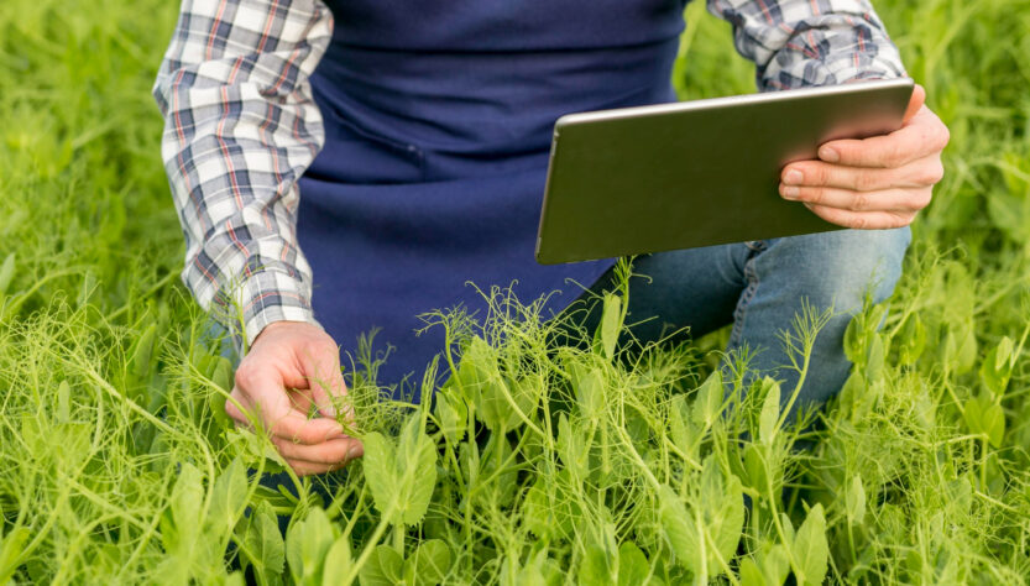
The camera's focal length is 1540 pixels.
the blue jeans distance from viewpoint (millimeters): 1125
